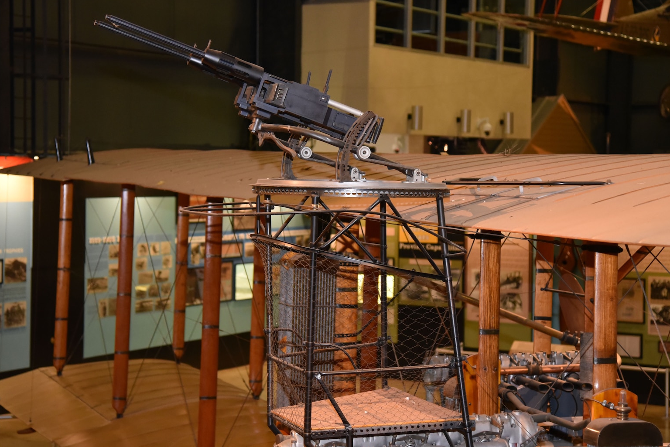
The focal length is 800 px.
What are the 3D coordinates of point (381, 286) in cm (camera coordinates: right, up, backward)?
(23, -31, -398)

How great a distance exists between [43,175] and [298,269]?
6156 millimetres

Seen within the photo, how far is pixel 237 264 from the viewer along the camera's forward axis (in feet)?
39.0

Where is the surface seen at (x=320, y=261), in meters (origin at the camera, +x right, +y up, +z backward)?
(-0.07, -0.18, -3.67)

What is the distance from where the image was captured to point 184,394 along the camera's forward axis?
927 centimetres

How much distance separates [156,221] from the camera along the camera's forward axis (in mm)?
10858

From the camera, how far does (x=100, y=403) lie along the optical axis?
8811mm

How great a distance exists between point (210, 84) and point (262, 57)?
3.00ft

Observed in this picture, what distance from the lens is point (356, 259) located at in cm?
294

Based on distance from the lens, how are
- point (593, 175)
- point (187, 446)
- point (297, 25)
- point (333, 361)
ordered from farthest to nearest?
point (297, 25) → point (187, 446) → point (593, 175) → point (333, 361)

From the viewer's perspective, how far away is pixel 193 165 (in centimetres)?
802

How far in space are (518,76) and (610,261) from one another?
939cm

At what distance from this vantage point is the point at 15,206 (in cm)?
961

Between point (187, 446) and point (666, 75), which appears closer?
point (187, 446)

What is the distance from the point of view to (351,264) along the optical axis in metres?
3.20

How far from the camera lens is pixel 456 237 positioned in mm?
12111

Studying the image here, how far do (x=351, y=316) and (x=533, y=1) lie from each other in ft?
33.7

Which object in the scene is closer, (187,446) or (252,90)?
(252,90)

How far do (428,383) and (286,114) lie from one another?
2151mm

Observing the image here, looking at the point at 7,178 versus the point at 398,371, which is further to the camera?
the point at 7,178

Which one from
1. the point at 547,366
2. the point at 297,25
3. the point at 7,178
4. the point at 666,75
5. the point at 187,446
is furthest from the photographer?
the point at 666,75

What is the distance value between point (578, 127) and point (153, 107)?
24.3 ft

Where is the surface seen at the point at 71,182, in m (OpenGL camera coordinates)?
(-2.96, 0.46, -8.93)
